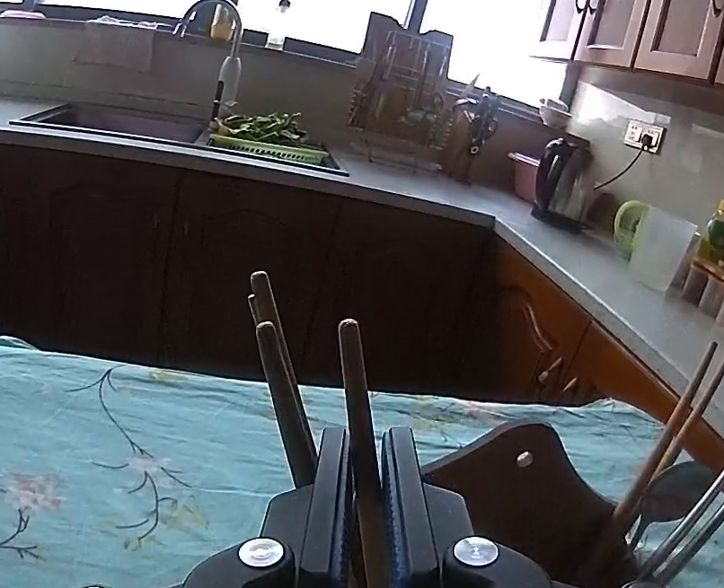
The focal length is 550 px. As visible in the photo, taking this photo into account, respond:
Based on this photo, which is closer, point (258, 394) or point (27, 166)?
point (258, 394)

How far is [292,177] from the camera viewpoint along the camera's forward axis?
115.4 centimetres

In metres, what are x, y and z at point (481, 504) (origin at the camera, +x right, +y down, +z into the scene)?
(0.043, 0.075, 0.191)

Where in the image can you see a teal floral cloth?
(43, 481)

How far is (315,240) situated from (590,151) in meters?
1.043

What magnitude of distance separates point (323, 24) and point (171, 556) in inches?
67.11

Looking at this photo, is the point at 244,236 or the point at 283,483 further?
the point at 244,236

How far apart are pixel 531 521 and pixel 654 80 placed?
1.566 meters

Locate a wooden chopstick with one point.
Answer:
[355,391]

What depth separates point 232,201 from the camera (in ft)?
3.772

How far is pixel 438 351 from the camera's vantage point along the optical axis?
1.407 metres

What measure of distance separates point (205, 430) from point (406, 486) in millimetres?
346

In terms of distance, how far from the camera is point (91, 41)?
140.7 cm

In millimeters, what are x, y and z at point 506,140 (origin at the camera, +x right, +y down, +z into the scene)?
(482, -517, 1818)

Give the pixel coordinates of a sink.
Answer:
(115, 122)

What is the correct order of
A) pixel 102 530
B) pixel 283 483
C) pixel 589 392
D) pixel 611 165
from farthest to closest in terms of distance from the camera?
pixel 611 165 → pixel 589 392 → pixel 283 483 → pixel 102 530

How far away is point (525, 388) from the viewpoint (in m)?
1.114

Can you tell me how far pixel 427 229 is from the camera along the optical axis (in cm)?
127.6

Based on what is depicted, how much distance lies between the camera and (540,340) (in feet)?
3.580

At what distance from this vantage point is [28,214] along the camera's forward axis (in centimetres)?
107.0
